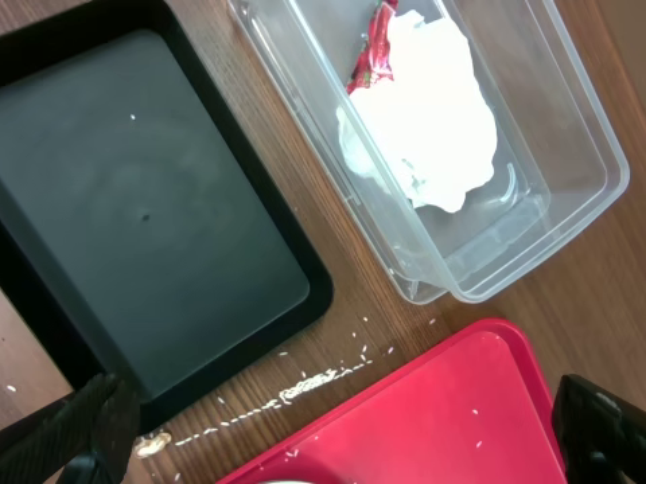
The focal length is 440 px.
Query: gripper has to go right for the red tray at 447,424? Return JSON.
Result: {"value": true}
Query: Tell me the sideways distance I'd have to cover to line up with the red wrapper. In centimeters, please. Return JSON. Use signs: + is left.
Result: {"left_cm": -2.4}
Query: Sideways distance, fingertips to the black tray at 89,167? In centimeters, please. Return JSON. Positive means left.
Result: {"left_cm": 18.9}
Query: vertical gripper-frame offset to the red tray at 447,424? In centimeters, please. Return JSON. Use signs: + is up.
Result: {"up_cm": -25.8}
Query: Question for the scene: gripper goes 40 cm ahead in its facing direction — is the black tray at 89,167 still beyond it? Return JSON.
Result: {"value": false}
